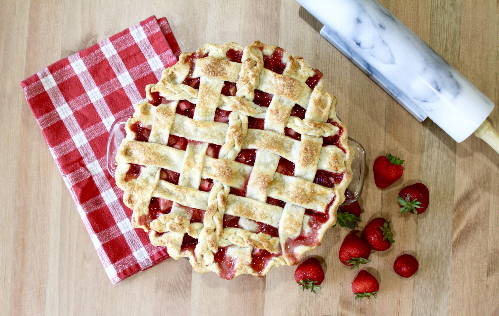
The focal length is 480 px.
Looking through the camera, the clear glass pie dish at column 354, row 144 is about 548 mm away.
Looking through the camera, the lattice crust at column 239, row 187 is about 494 mm away.
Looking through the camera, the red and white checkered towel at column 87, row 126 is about 600 mm away.
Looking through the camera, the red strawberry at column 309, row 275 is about 581 mm away.
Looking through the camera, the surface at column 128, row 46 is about 606 mm away.
